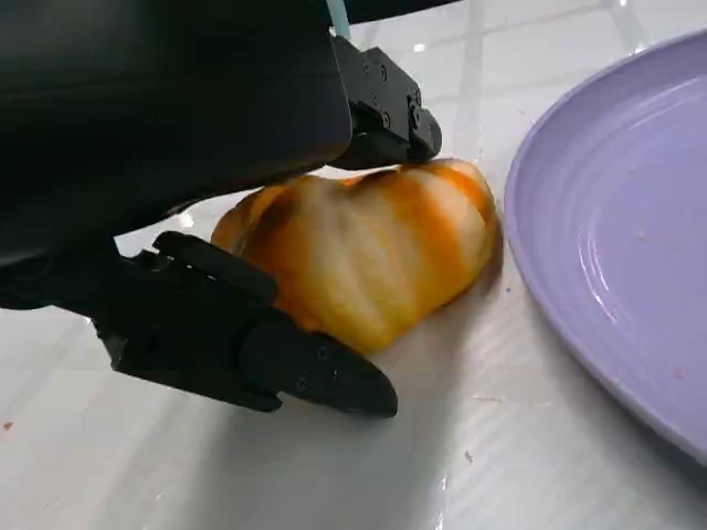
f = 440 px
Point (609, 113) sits 17.5 centimetres from the camera.
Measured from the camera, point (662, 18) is 25.0 centimetres away.
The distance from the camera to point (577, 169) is 16.5 centimetres.
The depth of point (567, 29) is 28.0 centimetres.
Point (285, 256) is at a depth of 12.4 centimetres.
